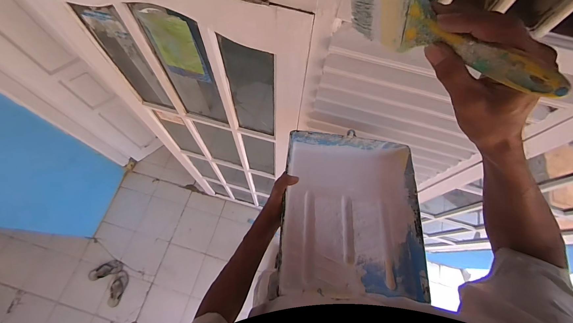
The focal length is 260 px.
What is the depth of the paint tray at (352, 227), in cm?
55.8
